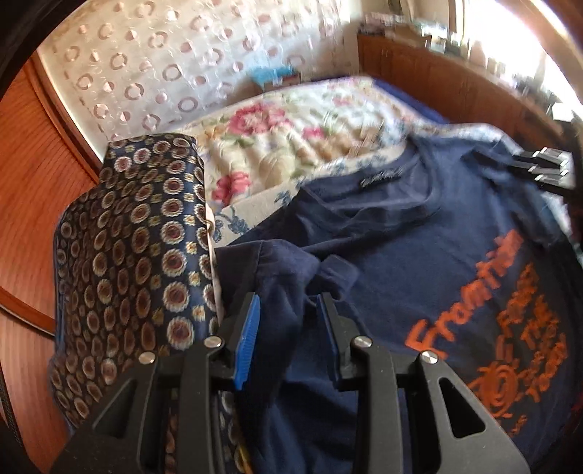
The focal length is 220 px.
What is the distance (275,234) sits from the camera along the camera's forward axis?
0.631ft

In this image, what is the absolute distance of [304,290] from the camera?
140 mm

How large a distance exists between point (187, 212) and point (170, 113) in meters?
1.829

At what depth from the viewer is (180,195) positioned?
0.140 metres

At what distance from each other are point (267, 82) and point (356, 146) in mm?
1171

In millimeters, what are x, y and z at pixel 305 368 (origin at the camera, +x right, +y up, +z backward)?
(10, -86, -136)

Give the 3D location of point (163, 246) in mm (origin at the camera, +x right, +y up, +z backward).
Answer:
(-75, -3, -118)

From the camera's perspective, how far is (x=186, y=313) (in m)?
0.104

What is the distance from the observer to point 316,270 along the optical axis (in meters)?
0.156

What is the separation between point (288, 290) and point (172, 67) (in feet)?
6.041

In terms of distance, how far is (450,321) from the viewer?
0.136 meters

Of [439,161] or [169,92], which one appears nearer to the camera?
[439,161]

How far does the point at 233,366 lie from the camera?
67 mm

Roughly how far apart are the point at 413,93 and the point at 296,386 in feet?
6.210

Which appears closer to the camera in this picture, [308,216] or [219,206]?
[308,216]

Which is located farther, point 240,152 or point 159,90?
point 159,90

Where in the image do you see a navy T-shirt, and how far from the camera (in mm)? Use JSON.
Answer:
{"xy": [418, 255], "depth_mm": 169}

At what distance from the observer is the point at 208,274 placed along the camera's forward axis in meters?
0.127
